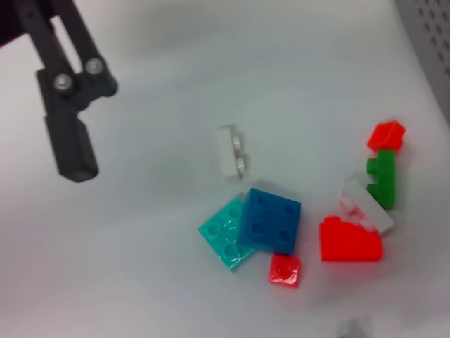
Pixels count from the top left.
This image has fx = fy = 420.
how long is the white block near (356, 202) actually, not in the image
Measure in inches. 1.3 in
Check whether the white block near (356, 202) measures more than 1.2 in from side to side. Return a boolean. False
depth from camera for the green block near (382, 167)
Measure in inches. 9.5 in
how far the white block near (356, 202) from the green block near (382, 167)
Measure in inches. 1.0 in
